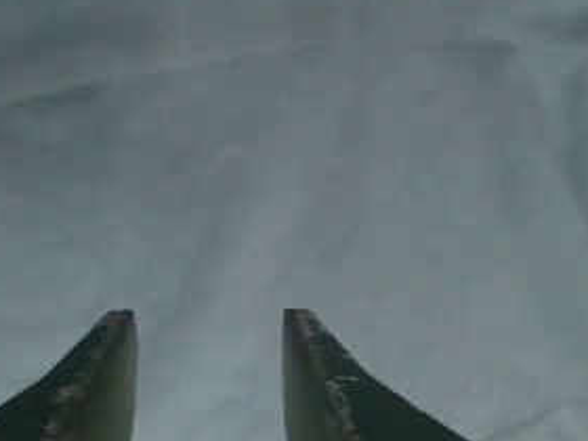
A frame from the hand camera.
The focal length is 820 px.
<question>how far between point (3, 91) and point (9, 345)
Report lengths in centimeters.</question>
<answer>6.6 cm</answer>
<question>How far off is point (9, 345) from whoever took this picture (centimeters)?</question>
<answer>19.7 cm</answer>
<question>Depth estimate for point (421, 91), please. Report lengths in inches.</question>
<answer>7.4 in</answer>
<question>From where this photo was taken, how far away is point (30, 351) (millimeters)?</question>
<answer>199 mm</answer>
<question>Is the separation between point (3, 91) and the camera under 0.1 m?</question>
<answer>no</answer>
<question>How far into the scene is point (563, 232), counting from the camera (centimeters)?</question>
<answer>20.9 cm</answer>
